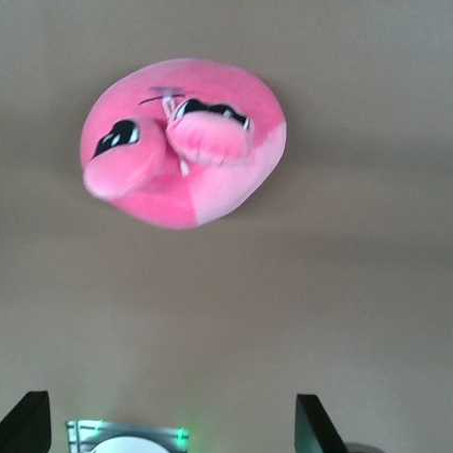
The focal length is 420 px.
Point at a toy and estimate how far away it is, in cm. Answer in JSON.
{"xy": [184, 136], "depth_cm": 26.3}
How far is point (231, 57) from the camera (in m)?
0.415
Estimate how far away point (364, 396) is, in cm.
61.6
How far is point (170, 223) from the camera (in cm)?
35.8
